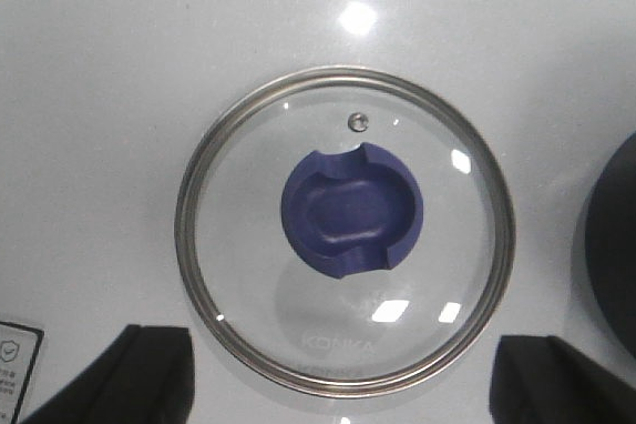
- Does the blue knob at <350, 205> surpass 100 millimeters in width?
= No
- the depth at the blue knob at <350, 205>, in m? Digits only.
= 0.234
